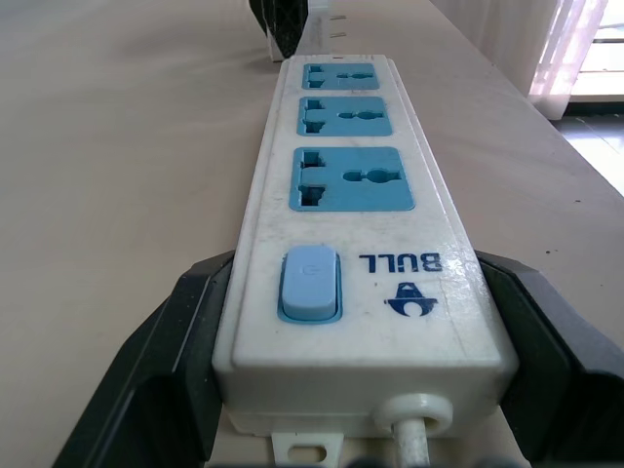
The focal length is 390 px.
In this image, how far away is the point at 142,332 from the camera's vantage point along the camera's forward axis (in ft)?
0.219

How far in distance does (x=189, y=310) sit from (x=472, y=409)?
0.194 feet

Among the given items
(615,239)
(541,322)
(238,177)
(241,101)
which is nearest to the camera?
(541,322)

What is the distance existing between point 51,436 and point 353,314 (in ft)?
0.245

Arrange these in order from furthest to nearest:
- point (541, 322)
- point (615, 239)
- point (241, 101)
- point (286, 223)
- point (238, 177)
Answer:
point (241, 101) > point (238, 177) > point (615, 239) > point (286, 223) > point (541, 322)

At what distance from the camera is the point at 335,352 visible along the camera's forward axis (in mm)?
70

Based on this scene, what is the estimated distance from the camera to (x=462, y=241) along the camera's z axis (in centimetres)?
9.1

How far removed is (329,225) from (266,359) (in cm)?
3.8

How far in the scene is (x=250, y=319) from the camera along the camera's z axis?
7.4 cm

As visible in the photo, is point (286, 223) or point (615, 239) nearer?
point (286, 223)

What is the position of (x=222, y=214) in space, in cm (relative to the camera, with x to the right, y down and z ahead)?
(-3.4, -0.8, 14.6)

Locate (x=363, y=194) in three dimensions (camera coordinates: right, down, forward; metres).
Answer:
(0.014, -0.011, 0.105)

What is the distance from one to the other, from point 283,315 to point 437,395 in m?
0.033

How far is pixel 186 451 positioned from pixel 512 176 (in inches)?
6.14

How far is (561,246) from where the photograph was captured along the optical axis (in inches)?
5.12

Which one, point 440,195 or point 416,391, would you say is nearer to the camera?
point 416,391

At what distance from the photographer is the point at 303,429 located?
84 mm

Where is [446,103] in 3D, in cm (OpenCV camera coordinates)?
(7.6, -7.4, 21.5)

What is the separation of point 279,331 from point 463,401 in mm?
38

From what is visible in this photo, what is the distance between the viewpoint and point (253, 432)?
0.088m

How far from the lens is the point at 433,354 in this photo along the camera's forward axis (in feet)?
0.226

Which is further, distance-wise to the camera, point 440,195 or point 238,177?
point 238,177

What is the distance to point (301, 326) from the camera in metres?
0.074
